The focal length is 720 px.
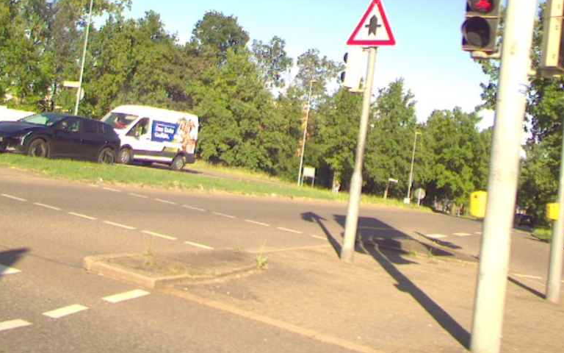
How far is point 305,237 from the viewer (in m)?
12.7

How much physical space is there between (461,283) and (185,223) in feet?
14.0

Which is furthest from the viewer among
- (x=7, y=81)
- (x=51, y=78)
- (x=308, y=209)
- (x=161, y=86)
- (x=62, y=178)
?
(x=161, y=86)

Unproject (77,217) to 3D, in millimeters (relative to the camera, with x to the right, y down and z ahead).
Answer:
(-2908, 554, 10143)

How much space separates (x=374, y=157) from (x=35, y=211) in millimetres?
71401

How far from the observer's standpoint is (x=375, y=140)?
257 feet

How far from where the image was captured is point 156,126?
29381 millimetres

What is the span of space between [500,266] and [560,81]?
56.7 inches

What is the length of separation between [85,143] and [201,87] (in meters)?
58.0

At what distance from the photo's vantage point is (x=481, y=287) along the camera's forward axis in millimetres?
10179

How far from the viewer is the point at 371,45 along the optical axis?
10.2 meters

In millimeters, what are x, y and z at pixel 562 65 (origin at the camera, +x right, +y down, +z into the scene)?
(2082, -814, 5562)

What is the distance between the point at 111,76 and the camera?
70.4m

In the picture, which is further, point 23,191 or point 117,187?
point 117,187

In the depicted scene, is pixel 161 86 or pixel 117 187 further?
pixel 161 86

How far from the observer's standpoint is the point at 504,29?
5.86 metres

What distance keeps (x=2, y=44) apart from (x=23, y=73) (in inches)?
134

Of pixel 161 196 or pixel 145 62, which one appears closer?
pixel 161 196

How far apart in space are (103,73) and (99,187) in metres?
59.7

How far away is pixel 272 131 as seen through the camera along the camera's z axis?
76222 mm

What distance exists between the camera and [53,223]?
30.2 ft

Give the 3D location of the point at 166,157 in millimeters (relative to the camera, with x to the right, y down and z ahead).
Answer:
(-4885, -770, 30006)

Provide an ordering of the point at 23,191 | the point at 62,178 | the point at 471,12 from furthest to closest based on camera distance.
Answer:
the point at 62,178
the point at 23,191
the point at 471,12
